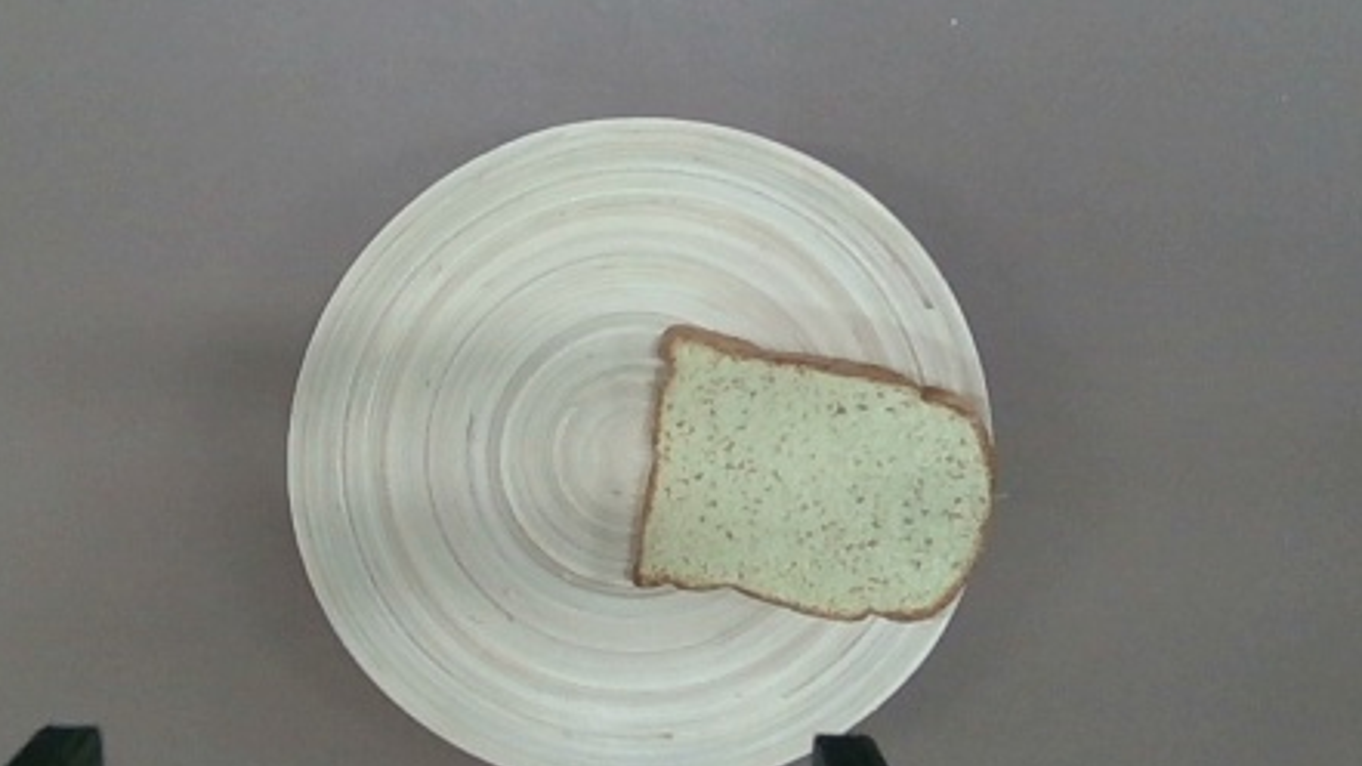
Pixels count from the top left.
width (the bread): 0.137 m.
d(the bread at x=819, y=483, the plate at x=470, y=430): 0.151 m.
the bread depth (from camera): 0.496 m.
